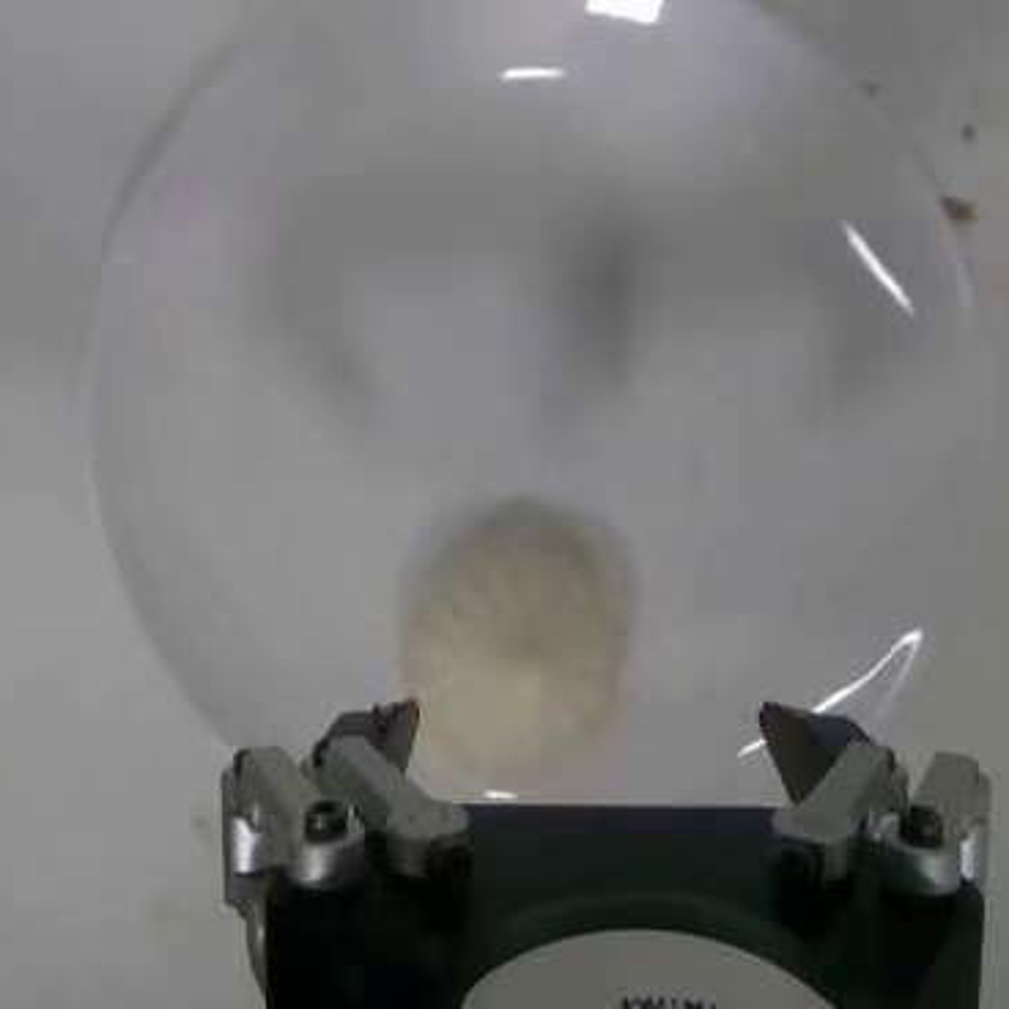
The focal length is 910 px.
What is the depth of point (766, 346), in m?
0.34
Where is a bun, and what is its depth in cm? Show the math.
Pixel: (519, 618)
Edge pixels: (461, 539), (568, 753)
Apparent span = √((568 - 461)² + (753 - 539)²) = 239 px
True span ≈ 8.9 cm
Distance from the camera = focal length × true span / apparent span = 910 × 8.9 / 239 = 33.9 cm
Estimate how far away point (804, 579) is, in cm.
34.9
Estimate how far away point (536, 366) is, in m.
0.33
